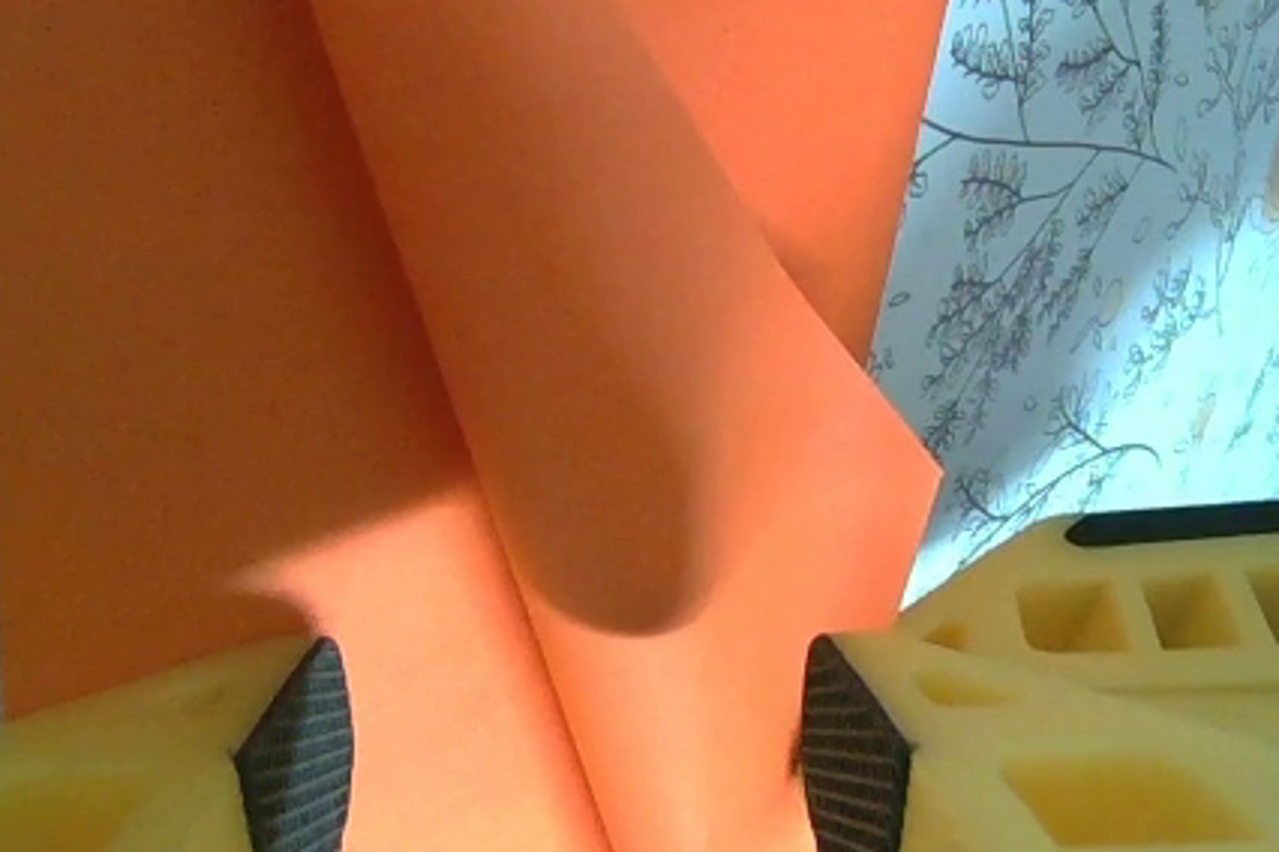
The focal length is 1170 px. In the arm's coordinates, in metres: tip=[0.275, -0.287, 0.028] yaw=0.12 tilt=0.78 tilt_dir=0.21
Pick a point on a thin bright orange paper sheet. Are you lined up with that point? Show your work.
Thin bright orange paper sheet: pixel (439, 82)
Where the gripper would land if lowered straight down: (458, 602)
Gap right in the image ≈ -0.006 m
Gap up in the image ≈ 0.049 m
Image right, in the arm's axes = (cos(yaw), sin(yaw)) = (cos(0.12), sin(0.12)) = (0.993, 0.120)
Image up, in the arm's axes = (-sin(yaw), cos(yaw)) = (-0.120, 0.993)
Move = gap right × image right + gap up × image up = -0.006 × (0.993, 0.120) + 0.049 × (-0.120, 0.993) = (-0.012, 0.048) m
Target = tip + move = (0.275, -0.287) + (-0.012, 0.048) = (0.263, -0.239) m
Distance to move = √((-0.012)² + 0.048²) = 0.049 m
Lined up (within 0.02 m)? 0.049 ≥ 0.02, so no
